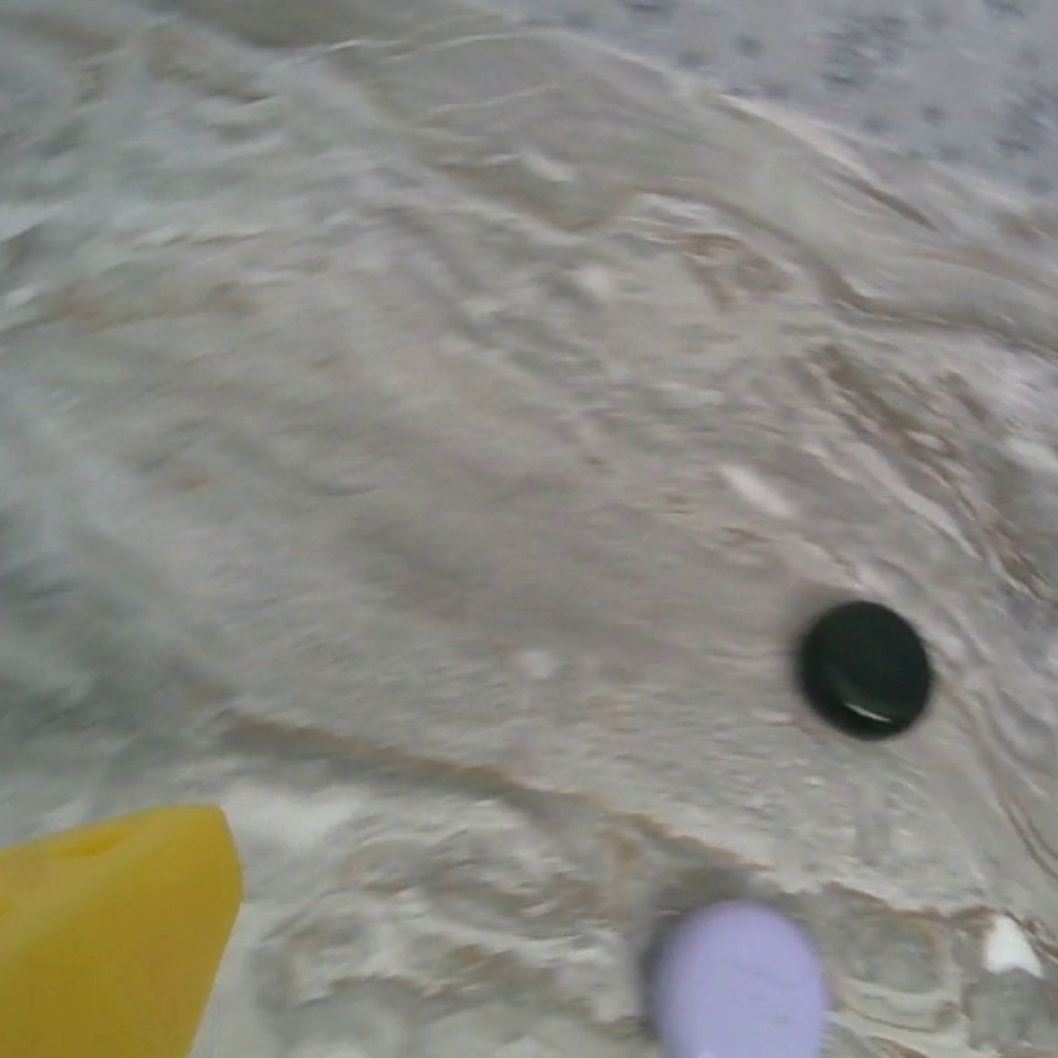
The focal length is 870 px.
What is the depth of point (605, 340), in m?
0.35
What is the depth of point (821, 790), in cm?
28.3
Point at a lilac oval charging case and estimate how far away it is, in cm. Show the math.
Position in the image: (739, 979)
Endpoints: (653, 979), (823, 979)
Size in pixels = 823 − 653 = 170 px
Real size ≈ 4.6 cm
Distance = focal length × real size ÷ size in pixels = 870 × 4.6 ÷ 170 = 23.5 cm
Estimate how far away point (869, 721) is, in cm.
28.3
